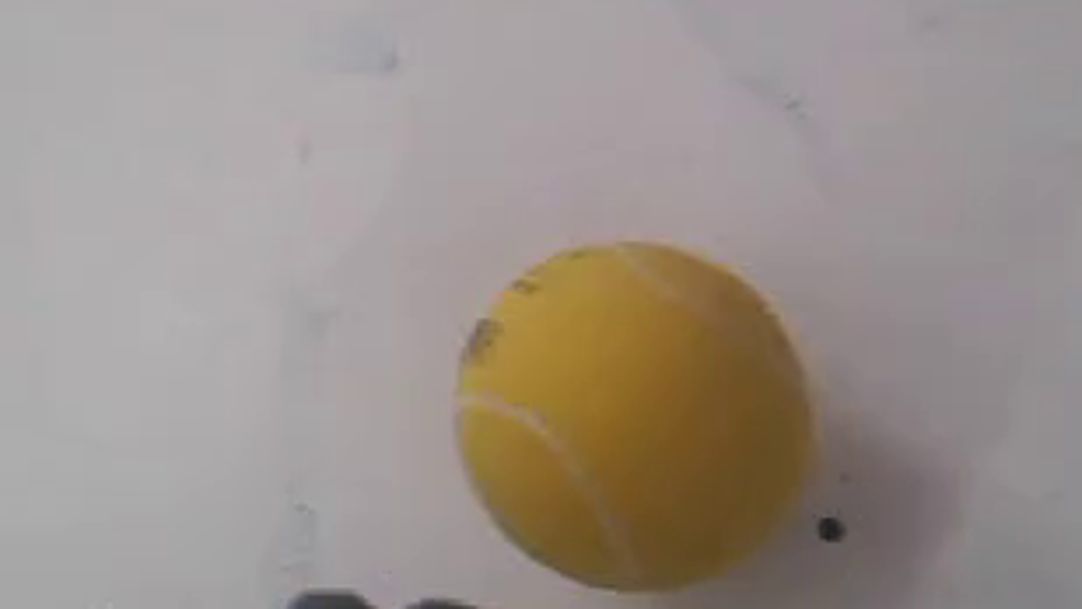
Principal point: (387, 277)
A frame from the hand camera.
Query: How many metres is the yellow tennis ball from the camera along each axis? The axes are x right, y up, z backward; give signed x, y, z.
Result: (0.037, -0.021, -0.266)
